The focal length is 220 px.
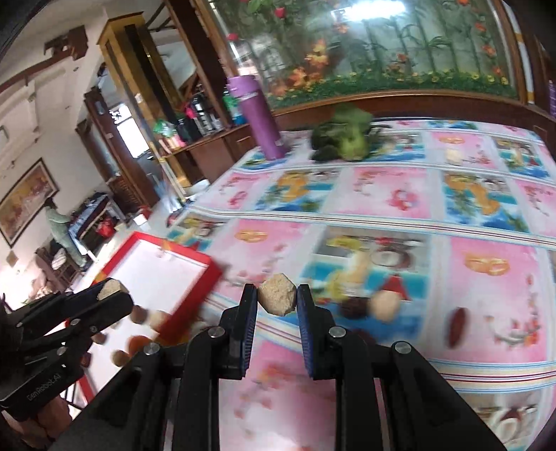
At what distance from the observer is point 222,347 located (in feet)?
0.230

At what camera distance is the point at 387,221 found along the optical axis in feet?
0.731

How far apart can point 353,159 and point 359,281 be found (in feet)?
0.796

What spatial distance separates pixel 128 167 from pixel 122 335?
369.2cm

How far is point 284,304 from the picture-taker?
11.4 centimetres

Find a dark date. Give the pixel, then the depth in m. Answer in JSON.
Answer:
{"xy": [353, 308], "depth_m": 0.153}

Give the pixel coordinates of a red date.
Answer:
(457,326)

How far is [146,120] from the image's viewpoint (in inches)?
66.36

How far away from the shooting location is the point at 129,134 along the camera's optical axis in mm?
3826

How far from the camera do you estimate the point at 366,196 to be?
271mm

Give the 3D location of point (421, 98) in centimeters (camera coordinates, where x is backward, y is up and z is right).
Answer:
(-78.3, 65.0, 72.2)

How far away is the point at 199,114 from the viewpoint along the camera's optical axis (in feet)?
5.194

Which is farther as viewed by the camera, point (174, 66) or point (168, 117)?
point (174, 66)

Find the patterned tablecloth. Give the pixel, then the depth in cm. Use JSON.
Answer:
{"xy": [385, 193], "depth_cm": 26.2}

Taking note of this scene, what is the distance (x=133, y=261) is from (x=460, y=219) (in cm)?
50.6

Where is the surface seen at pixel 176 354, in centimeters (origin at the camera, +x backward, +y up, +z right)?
(-6.5, -4.8, -3.8)

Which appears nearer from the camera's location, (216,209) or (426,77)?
(216,209)

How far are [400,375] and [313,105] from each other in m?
1.289

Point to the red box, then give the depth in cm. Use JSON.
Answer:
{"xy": [155, 274], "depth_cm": 29.1}

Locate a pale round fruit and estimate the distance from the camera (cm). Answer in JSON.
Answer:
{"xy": [385, 305], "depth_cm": 14.2}

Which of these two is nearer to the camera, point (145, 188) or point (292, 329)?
point (292, 329)

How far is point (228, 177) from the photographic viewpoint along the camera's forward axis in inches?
19.13
